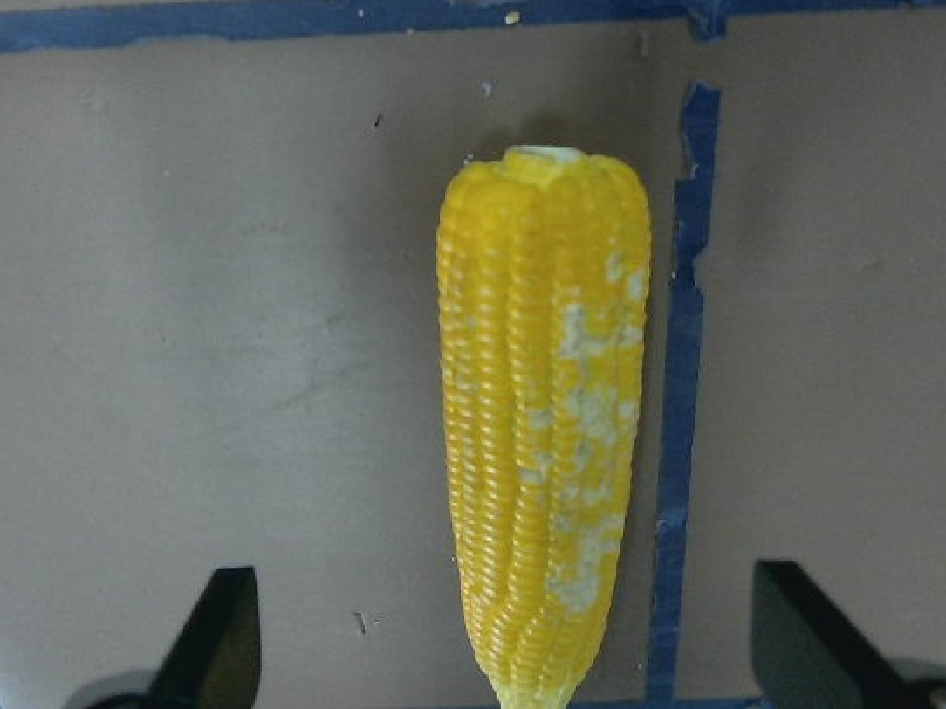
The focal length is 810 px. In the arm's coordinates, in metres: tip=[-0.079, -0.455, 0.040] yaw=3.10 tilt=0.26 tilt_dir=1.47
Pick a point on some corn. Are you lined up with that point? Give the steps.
Corn: at (541, 268)
Spot straight below the gripper: (487, 451)
Offset right in the image ≈ 0.011 m
Offset up in the image ≈ 0.051 m
Image right, in the arm's axes = (cos(yaw), sin(yaw)) = (cos(3.10), sin(3.10)) = (-0.999, 0.042)
Image up, in the arm's axes = (-sin(yaw), cos(yaw)) = (-0.042, -0.999)
Move = offset right × image right + offset up × image up = 0.011 × (-0.999, 0.042) + 0.051 × (-0.042, -0.999) = (-0.013, -0.050) m
Target = tip + move = (-0.079, -0.455) + (-0.013, -0.050) = (-0.092, -0.505) m
Distance to move = √((-0.013)² + (-0.050)²) = 0.052 m
Lined up (within 0.02 m)? 0.052 ≥ 0.02, so no
